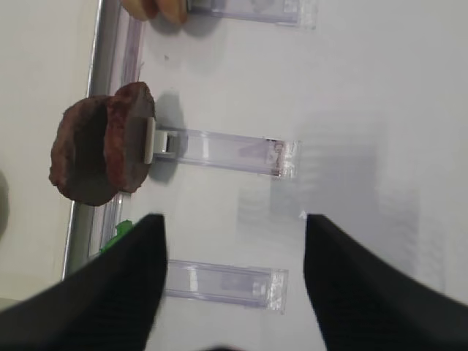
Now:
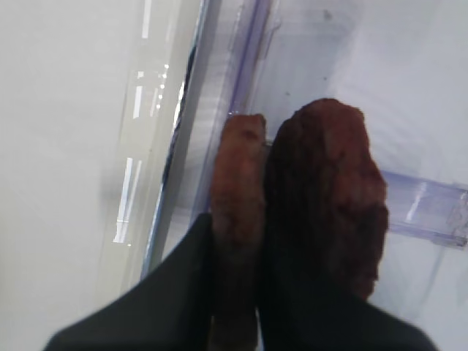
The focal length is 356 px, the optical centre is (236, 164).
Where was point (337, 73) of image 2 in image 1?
[177, 82]
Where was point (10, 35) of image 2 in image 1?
[18, 83]
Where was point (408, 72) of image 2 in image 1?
[216, 76]
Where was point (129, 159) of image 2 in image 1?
hidden
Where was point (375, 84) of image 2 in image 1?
[199, 85]
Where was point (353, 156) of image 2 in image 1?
[122, 88]
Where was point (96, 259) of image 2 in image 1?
[57, 195]
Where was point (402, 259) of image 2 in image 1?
[242, 188]
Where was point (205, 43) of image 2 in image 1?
[106, 75]
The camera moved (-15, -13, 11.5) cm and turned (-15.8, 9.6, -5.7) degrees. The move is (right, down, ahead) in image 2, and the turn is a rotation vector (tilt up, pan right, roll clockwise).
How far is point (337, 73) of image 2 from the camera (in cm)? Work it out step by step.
In image 1: (177, 82)
Lens distortion: small
Corrected for the turn = (177, 82) rotated by (15.8, -9.6, 5.7) degrees = (118, -48)
Shift in x = 118 − 337 = -219 px
Pixels from centre = 118 − 236 = -118 px
Depth = (focal length × move right − pixels from centre × move ahead) / shift = (356 × (-15) − (-118) × 11.5) / (-219) = (-5340 − (-1357)) / (-219) = -3983 / (-219) = 18.2 cm
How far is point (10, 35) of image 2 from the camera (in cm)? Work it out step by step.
In image 1: (18, 83)
Lens distortion: small
Corrected for the turn = (18, 83) rotated by (15.8, -9.6, 5.7) degrees = (-95, -84)
Shift in y = -84 − 35 = -119 px
Pixels from centre = -84 − 164 = -248 px
Depth = (focal length × move down − pixels from centre × move ahead) / shift = (356 × (-13) − (-248) × 11.5) / (-119) = (-4628 − (-2852)) / (-119) = -1776 / (-119) = 14.9 cm
